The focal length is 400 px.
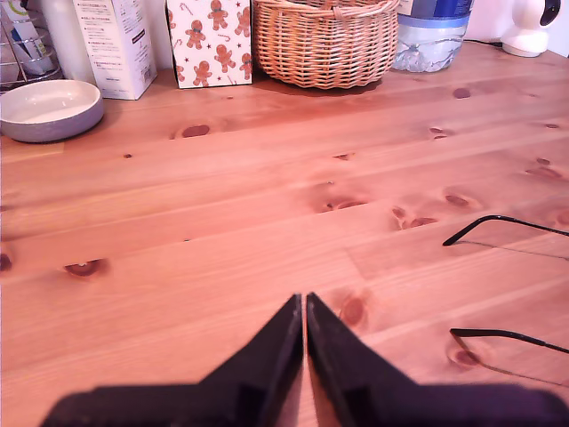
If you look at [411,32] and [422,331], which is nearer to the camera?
[422,331]

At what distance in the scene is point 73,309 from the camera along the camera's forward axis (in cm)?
30.7

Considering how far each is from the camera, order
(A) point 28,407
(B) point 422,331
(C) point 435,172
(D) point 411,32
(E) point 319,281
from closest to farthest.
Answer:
(A) point 28,407 < (B) point 422,331 < (E) point 319,281 < (C) point 435,172 < (D) point 411,32

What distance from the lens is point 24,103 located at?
0.512 m

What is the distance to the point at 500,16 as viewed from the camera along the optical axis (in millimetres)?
792

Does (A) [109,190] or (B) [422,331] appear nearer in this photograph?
(B) [422,331]

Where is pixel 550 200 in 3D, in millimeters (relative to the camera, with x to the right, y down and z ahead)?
(274, -19, 426)

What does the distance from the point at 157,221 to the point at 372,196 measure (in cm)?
21.8

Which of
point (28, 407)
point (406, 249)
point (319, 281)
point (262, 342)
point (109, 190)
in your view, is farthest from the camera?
point (109, 190)

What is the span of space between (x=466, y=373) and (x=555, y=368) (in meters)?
0.064

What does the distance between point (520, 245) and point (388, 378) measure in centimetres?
35.0

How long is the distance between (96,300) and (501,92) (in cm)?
63.4

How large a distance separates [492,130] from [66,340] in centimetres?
53.6

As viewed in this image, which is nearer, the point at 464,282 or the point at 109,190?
the point at 464,282

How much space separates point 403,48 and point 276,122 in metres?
0.278

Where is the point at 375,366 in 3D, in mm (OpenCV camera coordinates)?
(18, 31, 85)

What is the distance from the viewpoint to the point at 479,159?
0.483m

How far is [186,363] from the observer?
0.276 m

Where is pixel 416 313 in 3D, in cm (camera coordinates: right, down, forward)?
(9.8, 7.4, 31.3)

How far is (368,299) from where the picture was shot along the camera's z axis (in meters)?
0.321

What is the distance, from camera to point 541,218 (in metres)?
0.404

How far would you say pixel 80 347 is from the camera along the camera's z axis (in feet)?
0.930

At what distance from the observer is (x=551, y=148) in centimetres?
50.8
